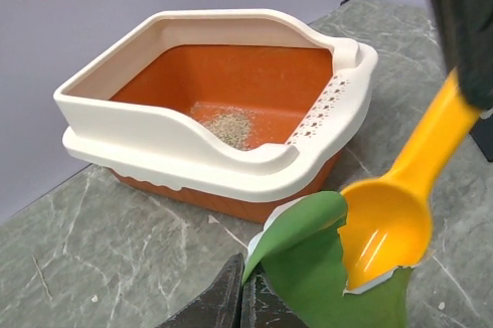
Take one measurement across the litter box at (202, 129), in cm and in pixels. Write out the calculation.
True size ≈ 27.0 cm
Edge pixels: (181, 201), (237, 10)
Size in pixels = sqrt((237 - 181)^2 + (201 - 10)^2) = 199 px
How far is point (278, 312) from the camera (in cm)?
9.2
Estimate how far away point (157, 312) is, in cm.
45.3
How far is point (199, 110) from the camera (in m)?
0.70
